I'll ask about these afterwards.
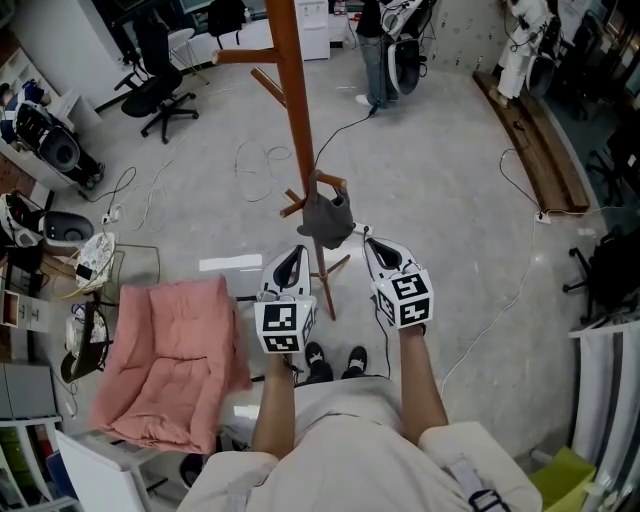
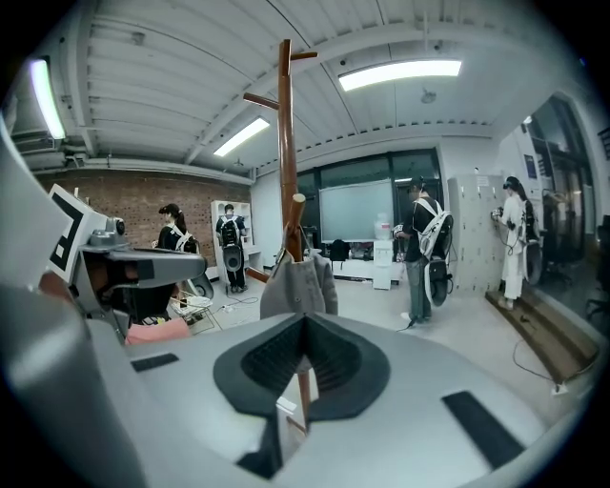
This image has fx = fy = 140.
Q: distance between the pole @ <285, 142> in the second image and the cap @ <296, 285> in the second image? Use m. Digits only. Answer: 0.25
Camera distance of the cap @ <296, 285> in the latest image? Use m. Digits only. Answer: 0.19
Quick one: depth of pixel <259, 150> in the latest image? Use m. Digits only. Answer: 2.51
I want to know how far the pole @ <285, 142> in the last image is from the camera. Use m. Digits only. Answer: 0.24
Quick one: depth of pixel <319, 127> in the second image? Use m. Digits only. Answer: 1.96
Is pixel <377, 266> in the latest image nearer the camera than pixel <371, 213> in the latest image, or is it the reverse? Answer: pixel <377, 266> in the latest image
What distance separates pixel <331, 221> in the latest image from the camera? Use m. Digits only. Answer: 3.06
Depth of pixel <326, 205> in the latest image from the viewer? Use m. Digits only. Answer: 3.08
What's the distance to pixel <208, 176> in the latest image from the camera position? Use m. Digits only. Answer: 2.59
